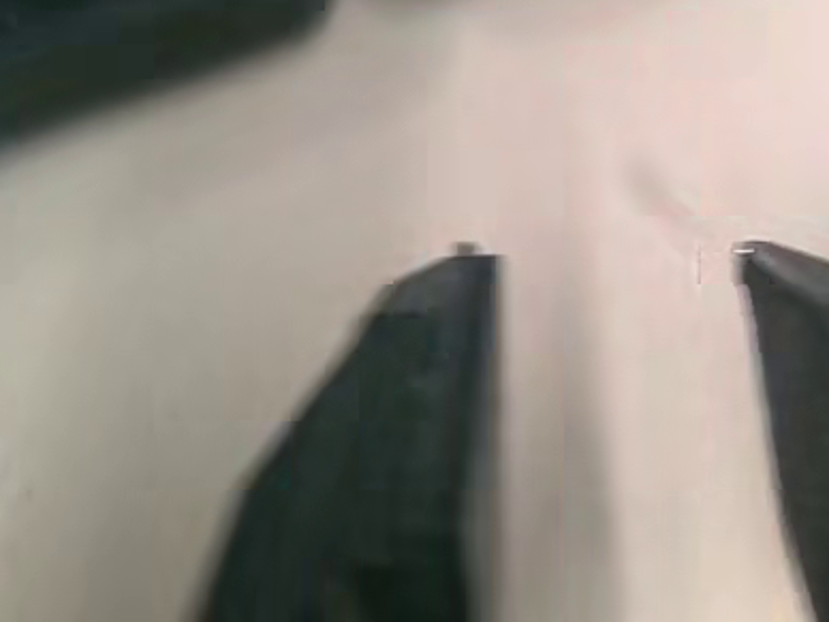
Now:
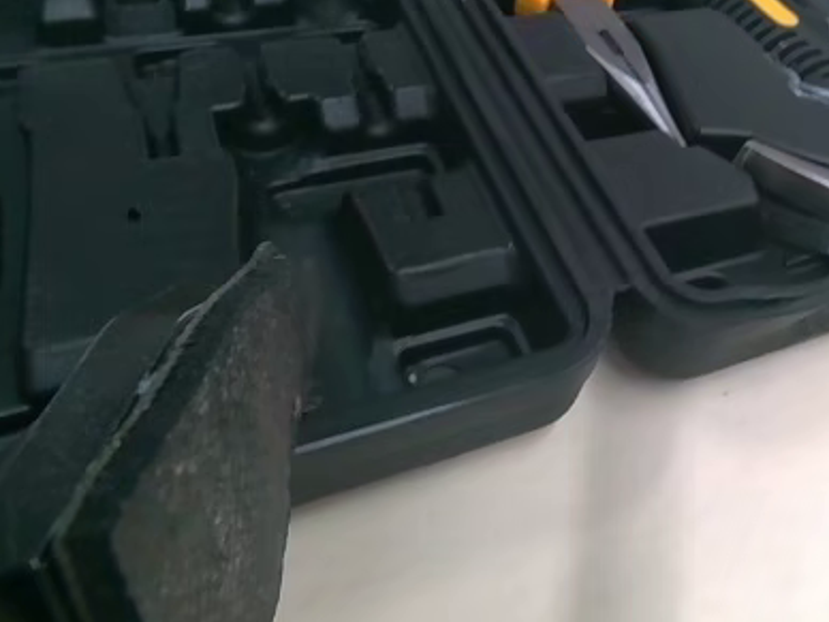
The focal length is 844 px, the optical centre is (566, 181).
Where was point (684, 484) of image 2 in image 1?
[463, 77]
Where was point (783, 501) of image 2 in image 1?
[567, 83]
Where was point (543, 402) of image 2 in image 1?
[280, 0]
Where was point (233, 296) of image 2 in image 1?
on the gripper
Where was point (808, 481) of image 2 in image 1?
[594, 63]
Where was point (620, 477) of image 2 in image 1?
[393, 78]
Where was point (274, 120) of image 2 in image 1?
out of view
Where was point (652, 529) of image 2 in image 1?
[428, 121]
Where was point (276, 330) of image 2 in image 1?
on the gripper
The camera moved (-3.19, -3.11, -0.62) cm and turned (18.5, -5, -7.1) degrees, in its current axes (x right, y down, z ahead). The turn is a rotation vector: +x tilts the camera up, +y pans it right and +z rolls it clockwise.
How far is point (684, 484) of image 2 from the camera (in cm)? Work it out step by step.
In image 1: (463, 77)
Lens distortion: small
With the camera's turn undone = (463, 77) rotated by (-18.5, 5, 7.1) degrees = (533, 344)
Shift in x = 533 - 684 = -151 px
Pixels from centre = 533 - 566 = -33 px
Depth = (focal length * move right - pixels from centre * move ahead) / shift = (844 * (-3.19) - (-33) * (-0.62)) / (-151) = (-2692.36 - 20.46) / (-151) = -2712.82 / (-151) = 18.0 cm
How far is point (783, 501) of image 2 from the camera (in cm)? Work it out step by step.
In image 1: (567, 83)
Lens distortion: small
With the camera's turn undone = (567, 83) rotated by (-18.5, 5, 7.1) degrees = (637, 364)
Shift in x = 637 - 783 = -146 px
Pixels from centre = 637 - 566 = 71 px
Depth = (focal length * move right - pixels from centre * move ahead) / shift = (844 * (-3.19) - 71 * (-0.62)) / (-146) = (-2692.36 - (-44.02)) / (-146) = -2648.34 / (-146) = 18.1 cm
